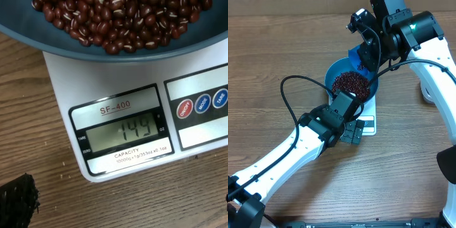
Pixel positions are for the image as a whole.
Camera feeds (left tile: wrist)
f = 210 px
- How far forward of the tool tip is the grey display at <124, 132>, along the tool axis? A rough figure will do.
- 6 cm
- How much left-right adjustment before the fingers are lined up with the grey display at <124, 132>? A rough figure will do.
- left by 1 cm
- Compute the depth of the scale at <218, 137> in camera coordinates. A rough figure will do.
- 16 cm
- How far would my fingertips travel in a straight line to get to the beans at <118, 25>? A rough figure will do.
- 9 cm
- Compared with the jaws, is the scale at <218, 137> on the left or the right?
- right
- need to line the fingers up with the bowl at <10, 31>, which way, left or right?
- left
